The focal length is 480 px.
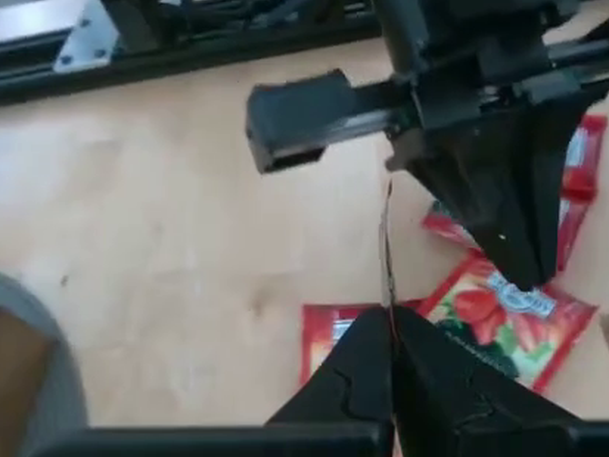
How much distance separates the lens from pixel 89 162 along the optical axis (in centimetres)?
36.8

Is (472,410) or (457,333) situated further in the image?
(457,333)

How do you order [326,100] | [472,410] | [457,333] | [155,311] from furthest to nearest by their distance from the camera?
1. [155,311]
2. [457,333]
3. [326,100]
4. [472,410]

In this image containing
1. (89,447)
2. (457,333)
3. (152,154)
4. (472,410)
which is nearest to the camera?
(89,447)

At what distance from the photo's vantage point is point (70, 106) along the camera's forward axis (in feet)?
1.373

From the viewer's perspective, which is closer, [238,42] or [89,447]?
[89,447]

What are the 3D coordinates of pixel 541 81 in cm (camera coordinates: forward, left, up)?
(15.7, -8.1, 5.0)

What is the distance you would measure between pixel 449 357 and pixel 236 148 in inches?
11.18

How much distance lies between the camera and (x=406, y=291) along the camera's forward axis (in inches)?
9.63

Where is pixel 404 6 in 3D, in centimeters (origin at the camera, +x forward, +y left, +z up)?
(15.9, -3.4, 7.4)

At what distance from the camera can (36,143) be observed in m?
0.399

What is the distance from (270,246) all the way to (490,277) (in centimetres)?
12.4

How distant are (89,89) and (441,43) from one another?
1.171ft

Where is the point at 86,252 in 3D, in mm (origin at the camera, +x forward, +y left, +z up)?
(315, 139, -16)

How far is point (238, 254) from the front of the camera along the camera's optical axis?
0.285 metres

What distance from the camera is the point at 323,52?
15.01 inches

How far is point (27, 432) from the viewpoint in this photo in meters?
0.248

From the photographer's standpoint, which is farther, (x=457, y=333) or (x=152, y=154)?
(x=152, y=154)

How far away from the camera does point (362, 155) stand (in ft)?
1.008

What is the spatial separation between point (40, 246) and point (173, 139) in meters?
0.116

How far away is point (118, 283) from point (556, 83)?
0.254 meters

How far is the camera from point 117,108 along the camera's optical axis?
401mm

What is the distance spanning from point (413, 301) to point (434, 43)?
5.03 inches
